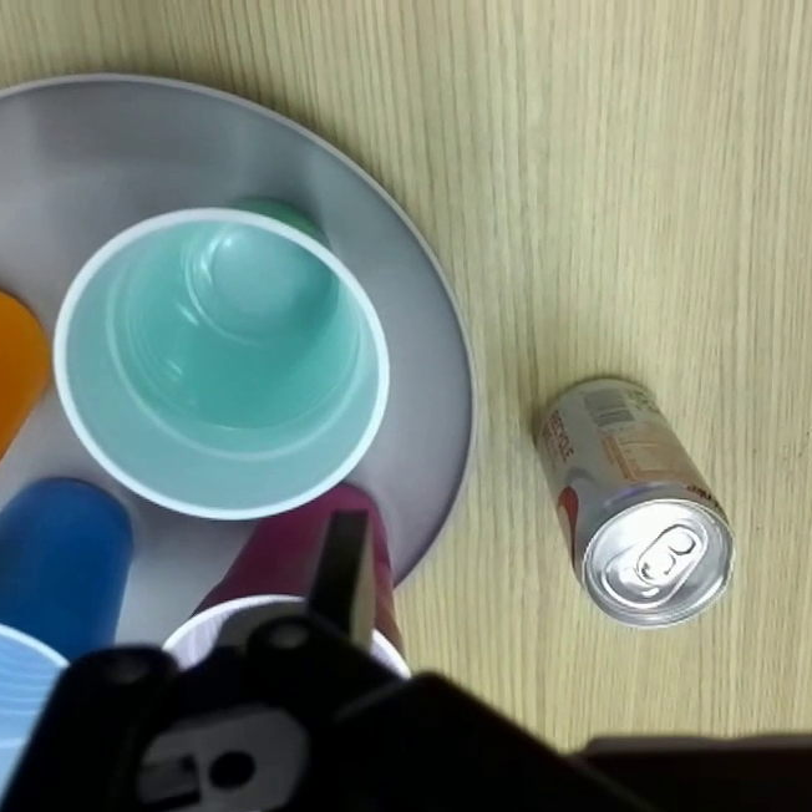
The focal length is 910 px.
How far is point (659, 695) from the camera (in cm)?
47.9
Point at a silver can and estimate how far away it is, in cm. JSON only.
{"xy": [634, 500], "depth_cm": 30.6}
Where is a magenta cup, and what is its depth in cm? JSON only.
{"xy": [269, 577], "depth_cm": 32.6}
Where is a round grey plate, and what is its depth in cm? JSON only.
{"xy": [65, 157], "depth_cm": 34.3}
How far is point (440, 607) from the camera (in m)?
0.447
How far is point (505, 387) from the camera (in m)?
0.396
